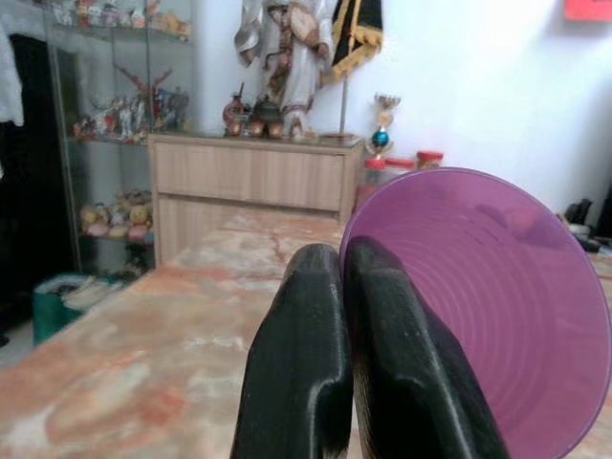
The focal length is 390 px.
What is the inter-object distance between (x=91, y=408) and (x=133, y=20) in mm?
1431

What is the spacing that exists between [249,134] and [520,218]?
3.218 feet

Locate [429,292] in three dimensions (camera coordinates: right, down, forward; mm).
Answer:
(41, 21, 130)

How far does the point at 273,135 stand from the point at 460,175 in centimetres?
95.2

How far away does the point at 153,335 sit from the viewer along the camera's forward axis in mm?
404

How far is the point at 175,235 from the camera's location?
109.5 cm

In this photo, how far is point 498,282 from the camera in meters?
0.119

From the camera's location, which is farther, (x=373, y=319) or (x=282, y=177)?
(x=282, y=177)

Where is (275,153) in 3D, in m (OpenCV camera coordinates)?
(-0.079, -0.193, 0.964)

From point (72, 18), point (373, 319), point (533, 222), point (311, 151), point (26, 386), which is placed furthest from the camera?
point (72, 18)

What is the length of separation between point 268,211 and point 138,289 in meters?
0.536

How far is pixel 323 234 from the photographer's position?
0.785 m

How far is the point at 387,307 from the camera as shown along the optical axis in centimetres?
6.6

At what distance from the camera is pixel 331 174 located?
37.25 inches

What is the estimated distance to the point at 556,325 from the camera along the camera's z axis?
10.5 cm

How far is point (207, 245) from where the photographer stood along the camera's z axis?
0.679 m

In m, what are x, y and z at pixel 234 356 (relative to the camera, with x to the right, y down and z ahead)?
(-0.072, 0.124, 0.381)

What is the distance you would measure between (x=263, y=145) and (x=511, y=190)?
0.899 metres

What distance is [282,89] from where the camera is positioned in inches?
47.55

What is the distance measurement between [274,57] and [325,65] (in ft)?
0.563

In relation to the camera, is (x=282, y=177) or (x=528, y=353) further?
(x=282, y=177)

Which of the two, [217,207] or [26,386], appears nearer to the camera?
[26,386]

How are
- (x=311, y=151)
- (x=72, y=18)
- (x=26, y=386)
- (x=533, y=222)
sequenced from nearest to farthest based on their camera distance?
(x=533, y=222)
(x=26, y=386)
(x=311, y=151)
(x=72, y=18)
